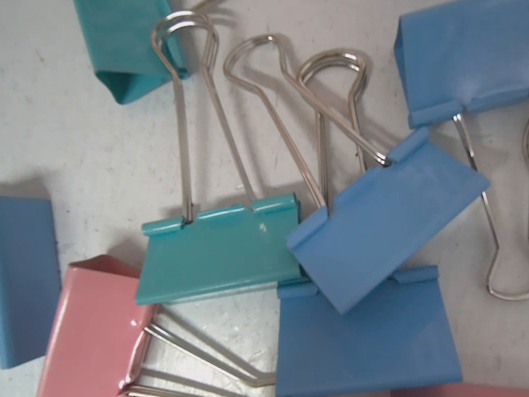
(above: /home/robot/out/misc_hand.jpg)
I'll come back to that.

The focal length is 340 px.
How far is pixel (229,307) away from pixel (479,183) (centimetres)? 8.1cm.
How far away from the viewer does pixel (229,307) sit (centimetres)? 11.1cm.
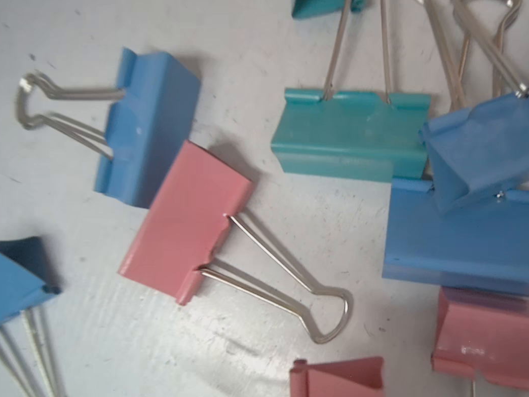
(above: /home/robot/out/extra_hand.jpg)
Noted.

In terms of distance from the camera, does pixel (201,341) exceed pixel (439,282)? Yes.
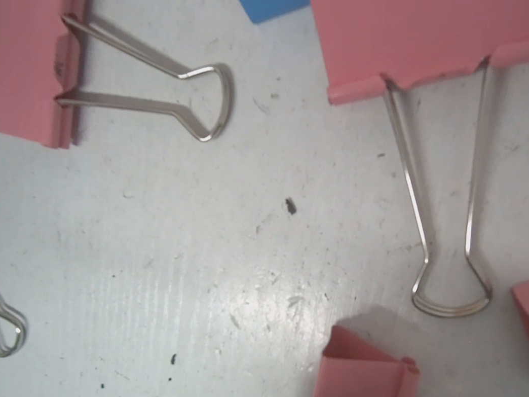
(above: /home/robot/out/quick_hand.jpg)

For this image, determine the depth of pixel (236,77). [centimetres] 9.9cm.
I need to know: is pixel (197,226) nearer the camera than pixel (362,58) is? No.
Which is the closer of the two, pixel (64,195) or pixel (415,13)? Pixel (415,13).
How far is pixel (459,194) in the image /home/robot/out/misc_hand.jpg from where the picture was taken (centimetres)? 7.8cm.
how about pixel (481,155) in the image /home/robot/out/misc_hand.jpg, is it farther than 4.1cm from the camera Yes.
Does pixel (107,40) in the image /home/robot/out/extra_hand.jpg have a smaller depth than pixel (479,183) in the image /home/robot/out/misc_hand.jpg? No.
